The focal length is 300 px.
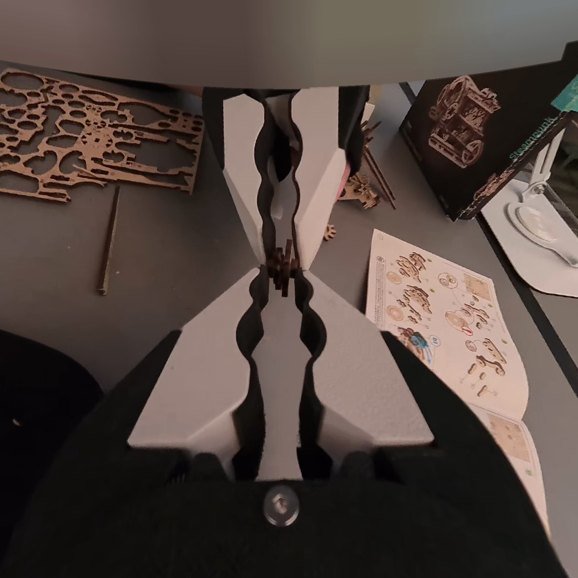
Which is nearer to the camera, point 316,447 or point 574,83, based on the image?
point 316,447

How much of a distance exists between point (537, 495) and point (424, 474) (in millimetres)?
221

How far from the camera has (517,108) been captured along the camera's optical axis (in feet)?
0.962

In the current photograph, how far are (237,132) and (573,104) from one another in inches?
11.50

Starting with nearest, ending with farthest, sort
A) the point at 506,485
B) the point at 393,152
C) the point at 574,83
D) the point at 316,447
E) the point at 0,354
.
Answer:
the point at 506,485
the point at 0,354
the point at 316,447
the point at 574,83
the point at 393,152

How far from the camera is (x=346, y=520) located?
4.7 cm

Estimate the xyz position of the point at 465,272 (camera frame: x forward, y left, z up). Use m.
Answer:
(0.319, -0.186, 0.018)

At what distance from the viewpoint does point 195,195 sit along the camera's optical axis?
0.266 metres

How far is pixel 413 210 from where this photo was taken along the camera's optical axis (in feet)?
1.169

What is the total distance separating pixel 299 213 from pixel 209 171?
17.8cm

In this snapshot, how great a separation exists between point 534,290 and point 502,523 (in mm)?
376

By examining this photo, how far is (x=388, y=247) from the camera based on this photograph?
0.998 feet

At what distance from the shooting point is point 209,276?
22.3 cm

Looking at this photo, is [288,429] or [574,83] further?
[574,83]

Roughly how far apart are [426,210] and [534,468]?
0.886 ft

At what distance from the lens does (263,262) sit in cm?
16.0

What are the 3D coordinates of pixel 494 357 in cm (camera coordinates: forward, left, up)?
(24.7, -16.9, -5.6)

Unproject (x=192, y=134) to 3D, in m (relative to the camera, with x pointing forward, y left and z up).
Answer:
(0.305, 0.097, 0.155)

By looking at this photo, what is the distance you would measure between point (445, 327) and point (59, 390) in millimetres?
268

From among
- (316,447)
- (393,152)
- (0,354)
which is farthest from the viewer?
(393,152)

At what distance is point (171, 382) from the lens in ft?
0.250

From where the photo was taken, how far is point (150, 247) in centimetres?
22.3
